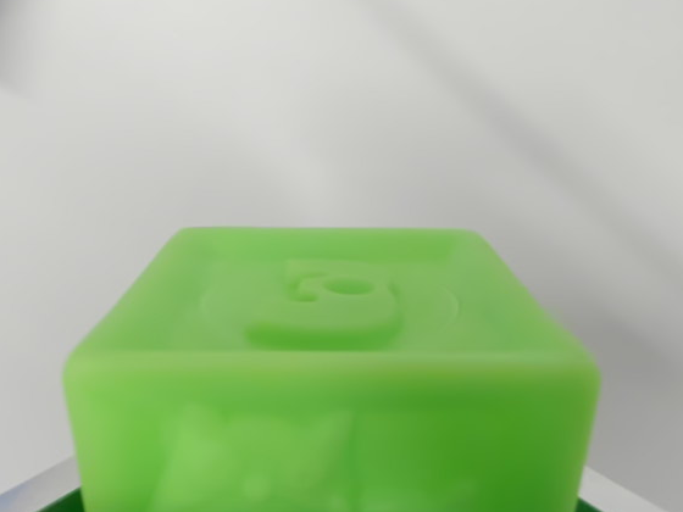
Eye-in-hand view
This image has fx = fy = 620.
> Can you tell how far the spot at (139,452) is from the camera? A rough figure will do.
7cm
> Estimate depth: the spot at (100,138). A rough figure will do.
26cm
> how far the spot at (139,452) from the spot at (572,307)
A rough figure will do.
24cm
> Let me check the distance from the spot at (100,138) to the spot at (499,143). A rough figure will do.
17cm
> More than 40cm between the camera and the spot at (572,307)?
No
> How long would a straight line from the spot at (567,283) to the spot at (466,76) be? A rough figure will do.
10cm
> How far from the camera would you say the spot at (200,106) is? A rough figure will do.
25cm
